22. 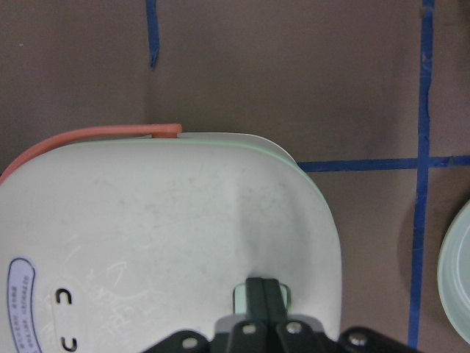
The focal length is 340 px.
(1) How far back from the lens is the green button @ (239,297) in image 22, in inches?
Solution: 6.0 in
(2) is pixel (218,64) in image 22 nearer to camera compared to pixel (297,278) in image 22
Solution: no
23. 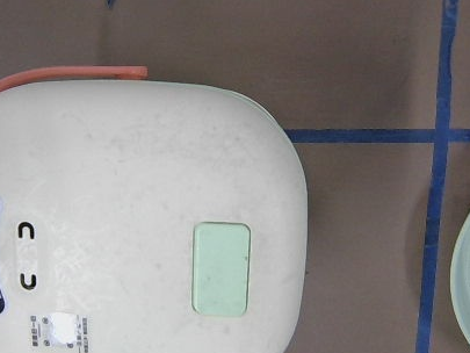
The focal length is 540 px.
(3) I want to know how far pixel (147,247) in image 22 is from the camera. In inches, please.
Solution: 6.0 in
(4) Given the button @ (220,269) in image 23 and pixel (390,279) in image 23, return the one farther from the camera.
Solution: pixel (390,279) in image 23
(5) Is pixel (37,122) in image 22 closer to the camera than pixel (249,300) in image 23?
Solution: no
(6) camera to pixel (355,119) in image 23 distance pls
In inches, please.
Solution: 16.2 in
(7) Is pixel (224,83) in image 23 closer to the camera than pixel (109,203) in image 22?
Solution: no
